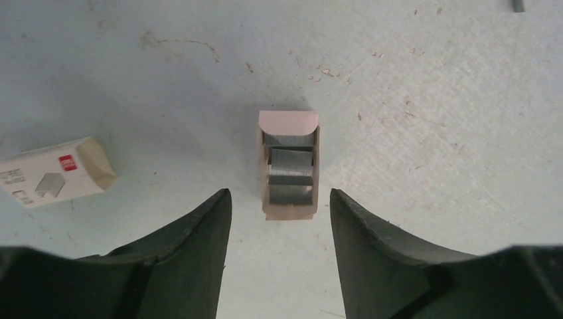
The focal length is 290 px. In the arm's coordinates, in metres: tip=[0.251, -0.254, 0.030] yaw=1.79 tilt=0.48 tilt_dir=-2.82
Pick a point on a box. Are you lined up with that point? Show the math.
Box: at (63, 172)
Spot straight below the gripper: (281, 179)
Error right in the picture ≈ -0.119 m
Error up in the picture ≈ 0.009 m
Picture right, in the arm's axes = (cos(yaw), sin(yaw)) = (cos(1.79), sin(1.79)) = (-0.217, 0.976)
Picture up, in the arm's axes = (-sin(yaw), cos(yaw)) = (-0.976, -0.217)
Move = error right × picture right + error up × picture up = -0.119 × (-0.217, 0.976) + 0.009 × (-0.976, -0.217) = (0.017, -0.118) m
New position = tip + move = (0.251, -0.254) + (0.017, -0.118) = (0.268, -0.372) m
Distance to move = √(0.017² + (-0.118)²) = 0.119 m
Lined up (within 0.02 m)? 0.119 ≥ 0.02, so no
